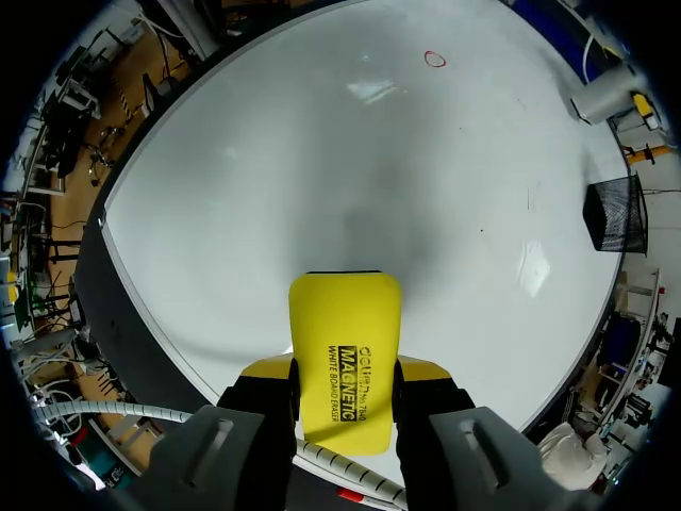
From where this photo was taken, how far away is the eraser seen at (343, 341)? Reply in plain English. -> Looks like 88 millimetres.
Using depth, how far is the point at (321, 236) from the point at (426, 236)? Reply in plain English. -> It comes to 73 millimetres.
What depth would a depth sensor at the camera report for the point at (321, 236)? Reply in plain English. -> 150 millimetres.
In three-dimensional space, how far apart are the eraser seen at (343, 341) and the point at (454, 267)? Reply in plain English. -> My estimate is 109 millimetres.
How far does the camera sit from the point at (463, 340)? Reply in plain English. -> Close to 157 millimetres.
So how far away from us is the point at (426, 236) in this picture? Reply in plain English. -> Roughly 152 millimetres from the viewpoint.
